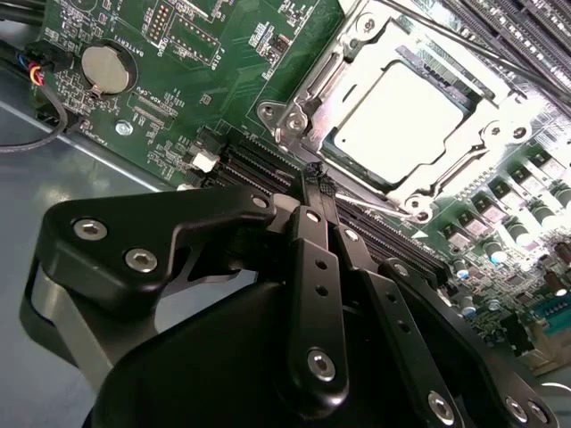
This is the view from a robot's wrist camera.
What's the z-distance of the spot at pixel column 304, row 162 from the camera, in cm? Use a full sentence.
The spot at pixel column 304, row 162 appears at a camera distance of 17 cm.

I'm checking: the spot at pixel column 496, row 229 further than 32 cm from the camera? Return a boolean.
false

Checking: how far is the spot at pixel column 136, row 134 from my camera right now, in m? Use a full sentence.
The spot at pixel column 136, row 134 has a depth from the camera of 0.17 m.

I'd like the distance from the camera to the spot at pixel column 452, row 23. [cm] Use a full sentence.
From where the picture was taken, the spot at pixel column 452, row 23 is about 13 cm away.

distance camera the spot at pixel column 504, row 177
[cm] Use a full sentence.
In this image, the depth of the spot at pixel column 504, row 177 is roughly 16 cm.

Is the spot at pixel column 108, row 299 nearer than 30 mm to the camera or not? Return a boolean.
false

